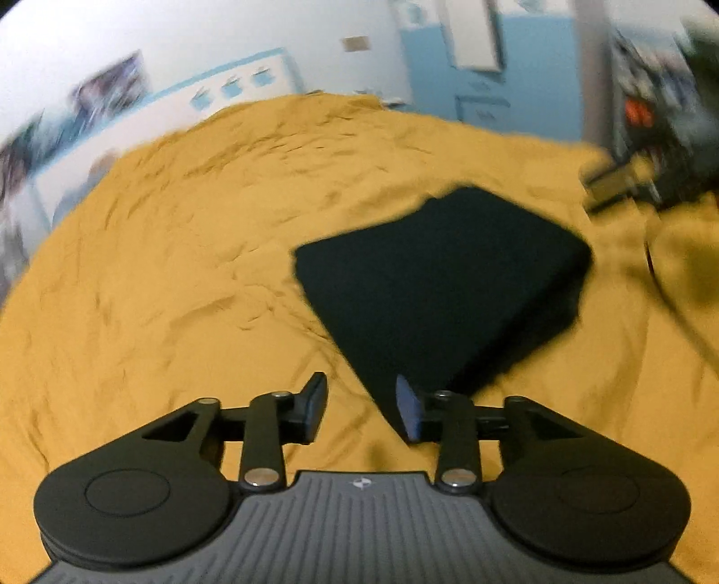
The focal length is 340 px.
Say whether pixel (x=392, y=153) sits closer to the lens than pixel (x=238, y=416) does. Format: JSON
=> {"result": false}
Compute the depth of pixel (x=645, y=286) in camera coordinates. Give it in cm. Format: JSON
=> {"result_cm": 22.3}
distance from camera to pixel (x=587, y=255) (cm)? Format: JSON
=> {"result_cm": 25.3}
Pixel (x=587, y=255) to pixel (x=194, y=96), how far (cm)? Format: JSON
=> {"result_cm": 183.9}
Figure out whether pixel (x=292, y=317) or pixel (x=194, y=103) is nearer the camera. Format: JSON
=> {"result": "pixel (x=292, y=317)"}
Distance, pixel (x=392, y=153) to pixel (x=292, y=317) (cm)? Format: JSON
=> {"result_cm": 46.6}
